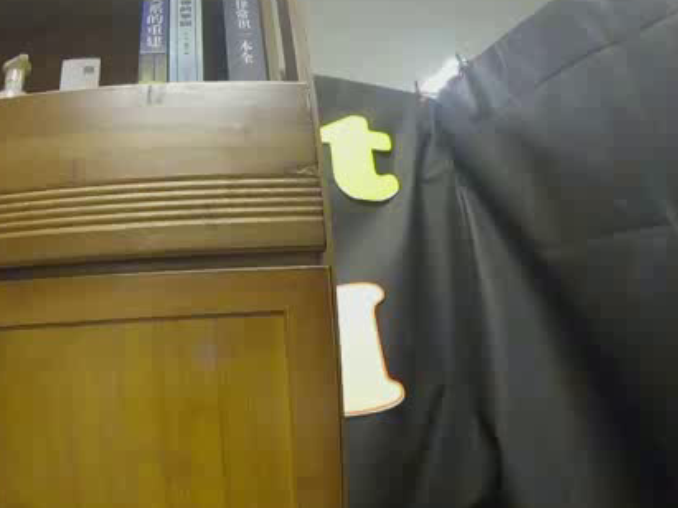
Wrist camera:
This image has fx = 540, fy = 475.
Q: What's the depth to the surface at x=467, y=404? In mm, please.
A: I'd say 1017 millimeters.
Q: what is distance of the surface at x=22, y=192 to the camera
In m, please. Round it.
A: The depth is 0.28 meters.
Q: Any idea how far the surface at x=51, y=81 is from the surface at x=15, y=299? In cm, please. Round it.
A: It's about 48 centimeters.
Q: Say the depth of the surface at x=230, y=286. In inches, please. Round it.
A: About 12 inches.
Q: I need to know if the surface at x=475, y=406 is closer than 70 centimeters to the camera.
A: no
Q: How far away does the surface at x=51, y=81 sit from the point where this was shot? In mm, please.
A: About 594 millimeters.
